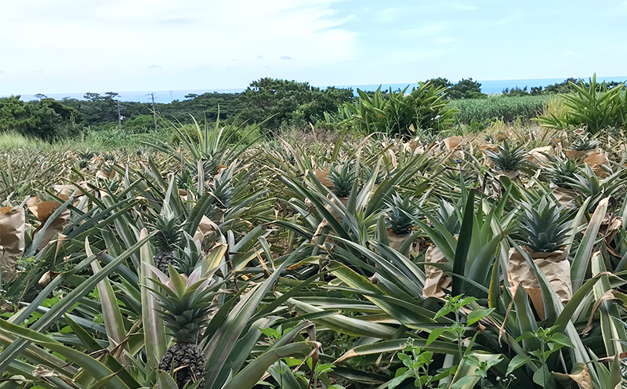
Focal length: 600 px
Operator: distance from camera to the unripe green pineapple at (x=166, y=240), in cm? Roughly is fine. Write numbers in words.
Robot: two hundred twelve centimetres
Operator: The surface at (x=10, y=244) is how far from the camera, in cm? Roughly is fine. Write numbers in words.
Robot: two hundred seventeen centimetres
Operator: How far does the camera sit from the surface at (x=451, y=274), in cm? Roughly is fine. Write numbers in words.
Robot: one hundred ninety-eight centimetres
Operator: The surface at (x=9, y=245) is how far from the camera, in cm? Roughly is fine. Write numbers in words.
Robot: two hundred seventeen centimetres
Operator: How far does the surface at (x=393, y=287) lie from the point of view of this shot, in cm? Roughly is fine. Write numbers in words.
Robot: two hundred six centimetres
Operator: Compute the norm of the vector from the unripe green pineapple at (x=166, y=240) to the surface at (x=451, y=274). Use cm. Roughly is fine. Write numbers in words.
Robot: ninety-nine centimetres
